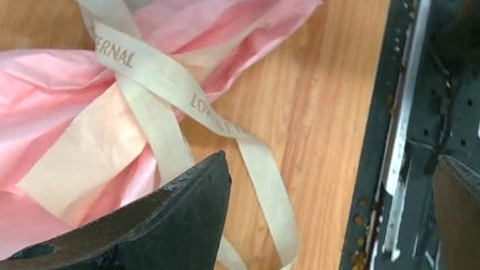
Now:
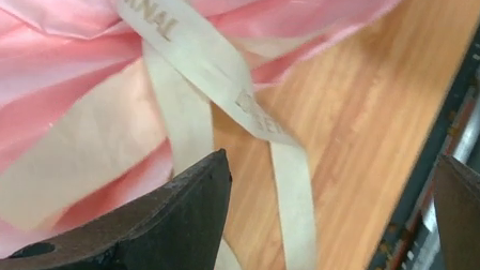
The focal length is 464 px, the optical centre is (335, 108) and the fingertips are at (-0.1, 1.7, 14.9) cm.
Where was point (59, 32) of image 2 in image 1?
[60, 87]
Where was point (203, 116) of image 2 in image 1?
[170, 119]
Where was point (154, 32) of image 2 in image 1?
[122, 65]
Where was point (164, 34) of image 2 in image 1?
[128, 64]
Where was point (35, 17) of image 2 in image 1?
[42, 80]
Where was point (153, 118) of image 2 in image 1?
[133, 127]
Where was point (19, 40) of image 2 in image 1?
[34, 100]
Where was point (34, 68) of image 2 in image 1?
[47, 114]
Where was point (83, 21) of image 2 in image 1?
[77, 78]
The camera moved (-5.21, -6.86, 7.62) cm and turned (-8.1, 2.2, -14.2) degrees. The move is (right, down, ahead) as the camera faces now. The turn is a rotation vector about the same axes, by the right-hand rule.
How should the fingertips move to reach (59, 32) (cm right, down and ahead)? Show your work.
Same point in image 1: (60, 87)
Lens distortion: small
With the camera's turn undone = (60, 87) rotated by (8.1, -2.2, 14.2) degrees = (50, -54)
Shift in y = -54 - 32 = -86 px
Pixels from centre = -54 - 108 = -162 px
Depth = (focal length · move down - pixels from centre · move ahead) / shift = (464 · (-6.86) - (-162) · 7.62) / (-86) = (-3183.04 - (-1234.44)) / (-86) = -1948.6 / (-86) = 22.7 cm
Right of the camera ≈ -13.7 cm
Down from the camera ≈ -3.7 cm
From the fingertips = (right, down, depth) - fingertips = (-13.7, -3.7, 22.7) - (-0.1, 1.7, 14.9) = (-13.6, -5.4, 7.8) cm
Would the fingertips close on that exact spot? no
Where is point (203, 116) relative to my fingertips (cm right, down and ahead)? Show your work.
Same point in image 1: (170, 119)
Lens distortion: small
With the camera's turn undone = (170, 119) rotated by (8.1, -2.2, 14.2) degrees = (158, 9)
Shift in y = 9 - 116 = -107 px
Pixels from centre = 9 - 108 = -99 px
Depth = (focal length · move down - pixels from centre · move ahead) / shift = (464 · (-6.86) - (-99) · 7.62) / (-107) = (-3183.04 - (-754.38)) / (-107) = -2428.66 / (-107) = 22.7 cm
Right of the camera = (x - centre x) · depth / focal length = (203 - 335) · 22.7 / 464 = -6.5 cm
Down from the camera = (y - centre y) · depth / focal length = (116 - 108) · 22.7 / 464 = 0.4 cm
From the fingertips = (right, down, depth) - fingertips = (-6.5, 0.4, 22.7) - (-0.1, 1.7, 14.9) = (-6.4, -1.3, 7.8) cm
Would the fingertips close on that exact spot? no
